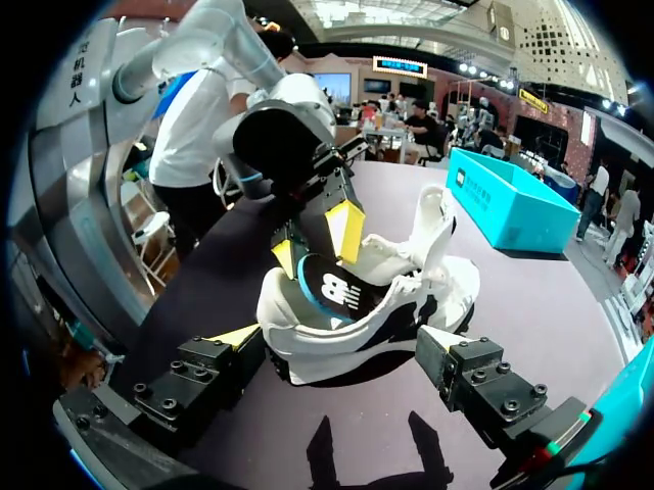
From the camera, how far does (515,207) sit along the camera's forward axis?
1.055 ft

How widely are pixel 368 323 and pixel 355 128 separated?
8.736 ft

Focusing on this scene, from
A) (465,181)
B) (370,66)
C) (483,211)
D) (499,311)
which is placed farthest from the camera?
(370,66)

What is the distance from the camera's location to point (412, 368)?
21.1 centimetres

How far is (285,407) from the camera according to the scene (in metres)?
0.173

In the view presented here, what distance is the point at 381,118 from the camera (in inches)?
88.51

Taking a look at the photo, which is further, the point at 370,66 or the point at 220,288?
the point at 370,66

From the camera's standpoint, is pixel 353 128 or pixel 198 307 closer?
pixel 198 307

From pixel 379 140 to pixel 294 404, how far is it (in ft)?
11.403

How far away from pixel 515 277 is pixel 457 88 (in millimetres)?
6768

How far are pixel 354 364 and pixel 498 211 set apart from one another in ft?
1.386

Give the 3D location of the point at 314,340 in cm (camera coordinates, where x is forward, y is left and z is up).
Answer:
(16.1, 2.2, -7.1)

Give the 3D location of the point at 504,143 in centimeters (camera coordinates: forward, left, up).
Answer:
(264.7, -289.6, 191.9)

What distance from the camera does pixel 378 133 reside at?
226.0 cm

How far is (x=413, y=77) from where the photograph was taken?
461.8cm

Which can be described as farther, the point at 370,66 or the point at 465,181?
the point at 370,66

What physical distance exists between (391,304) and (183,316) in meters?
0.293

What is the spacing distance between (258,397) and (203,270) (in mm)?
251

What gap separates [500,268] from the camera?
1.111 ft

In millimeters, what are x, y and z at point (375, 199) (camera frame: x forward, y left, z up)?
(554, -91, 137)

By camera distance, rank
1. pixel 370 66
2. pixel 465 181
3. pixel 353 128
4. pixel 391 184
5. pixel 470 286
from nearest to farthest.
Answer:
pixel 470 286 → pixel 465 181 → pixel 391 184 → pixel 353 128 → pixel 370 66

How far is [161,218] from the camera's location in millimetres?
1159

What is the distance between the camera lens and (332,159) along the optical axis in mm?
177
